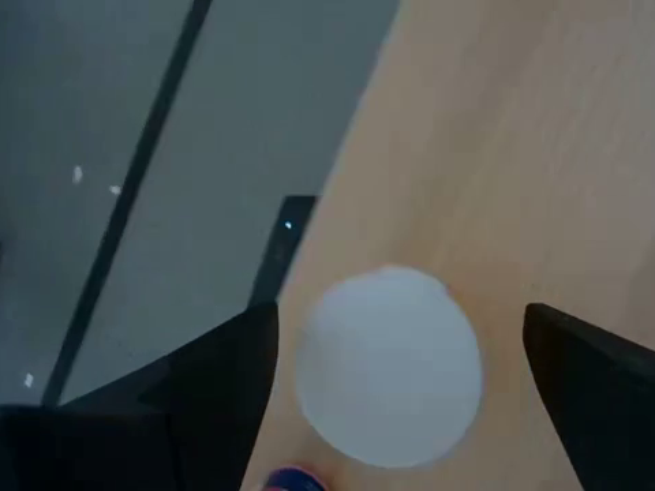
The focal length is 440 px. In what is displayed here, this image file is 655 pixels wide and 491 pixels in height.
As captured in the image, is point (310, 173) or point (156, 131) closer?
point (310, 173)

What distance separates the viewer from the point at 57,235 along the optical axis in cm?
147.1

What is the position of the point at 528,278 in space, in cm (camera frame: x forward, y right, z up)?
(14.8, 7.0, -1.2)

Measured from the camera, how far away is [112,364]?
1.38m

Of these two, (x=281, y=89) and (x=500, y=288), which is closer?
(x=500, y=288)

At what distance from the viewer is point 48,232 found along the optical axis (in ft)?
4.87

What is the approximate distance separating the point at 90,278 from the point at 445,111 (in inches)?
57.99

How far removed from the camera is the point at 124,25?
1430 mm

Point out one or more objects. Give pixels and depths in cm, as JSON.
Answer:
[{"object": "white-capped bottle", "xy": [390, 360], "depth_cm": 9.5}]

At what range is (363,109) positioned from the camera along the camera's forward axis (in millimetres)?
175

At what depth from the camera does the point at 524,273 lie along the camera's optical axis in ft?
0.49

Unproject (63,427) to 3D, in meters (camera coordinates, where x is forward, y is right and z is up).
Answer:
(0.042, -0.024, -0.017)

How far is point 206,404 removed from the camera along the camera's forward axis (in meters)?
0.07

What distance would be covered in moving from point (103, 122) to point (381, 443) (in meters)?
1.57

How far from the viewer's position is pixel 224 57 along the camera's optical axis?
128.5 centimetres

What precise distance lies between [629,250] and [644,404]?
0.302ft

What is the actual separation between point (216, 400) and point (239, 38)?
136.2cm

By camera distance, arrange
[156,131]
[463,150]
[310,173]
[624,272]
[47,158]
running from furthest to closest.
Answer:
[47,158]
[156,131]
[310,173]
[463,150]
[624,272]
